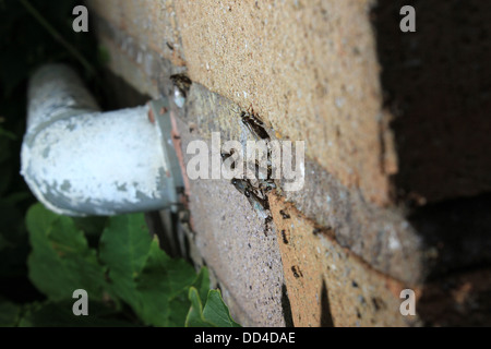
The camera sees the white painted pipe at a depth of 22 centimeters.
